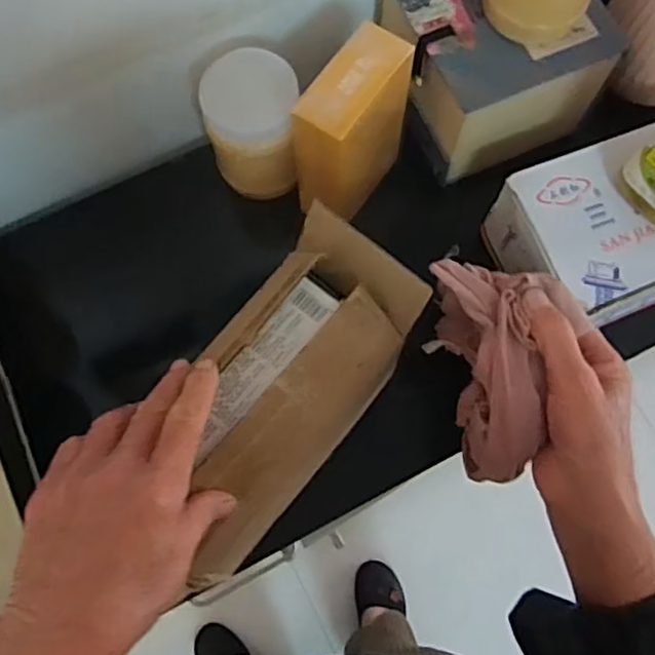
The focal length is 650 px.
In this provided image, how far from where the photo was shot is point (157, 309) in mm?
677

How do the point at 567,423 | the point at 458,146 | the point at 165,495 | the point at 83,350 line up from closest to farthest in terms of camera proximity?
the point at 165,495
the point at 567,423
the point at 458,146
the point at 83,350

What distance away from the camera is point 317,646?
3.938 feet

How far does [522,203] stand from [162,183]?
1.125 ft

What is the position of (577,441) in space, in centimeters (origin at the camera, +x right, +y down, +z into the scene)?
(13.8, 6.3, 36.0)

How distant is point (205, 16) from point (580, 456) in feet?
1.282

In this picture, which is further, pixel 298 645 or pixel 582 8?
pixel 298 645

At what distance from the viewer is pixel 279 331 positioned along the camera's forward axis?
39.0cm

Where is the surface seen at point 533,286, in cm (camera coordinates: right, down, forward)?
(12.4, -2.4, 39.2)

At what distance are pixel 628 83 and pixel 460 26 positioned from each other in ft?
0.561

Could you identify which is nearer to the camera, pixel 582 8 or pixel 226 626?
pixel 582 8

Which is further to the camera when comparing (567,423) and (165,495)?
(567,423)

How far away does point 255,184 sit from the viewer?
1.638 feet

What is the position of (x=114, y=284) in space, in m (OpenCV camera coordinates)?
(-0.218, -0.044, 0.666)

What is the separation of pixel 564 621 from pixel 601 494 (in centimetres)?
7.2

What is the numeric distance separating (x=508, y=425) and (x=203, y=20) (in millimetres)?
354

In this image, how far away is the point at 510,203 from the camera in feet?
1.523

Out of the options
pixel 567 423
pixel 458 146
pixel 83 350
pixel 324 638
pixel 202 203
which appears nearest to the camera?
pixel 567 423

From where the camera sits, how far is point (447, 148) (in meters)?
0.505

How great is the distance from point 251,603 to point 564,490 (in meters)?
1.018

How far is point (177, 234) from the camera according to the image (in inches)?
25.40

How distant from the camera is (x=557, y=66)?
1.518 feet

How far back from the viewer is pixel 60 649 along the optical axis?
0.262 metres
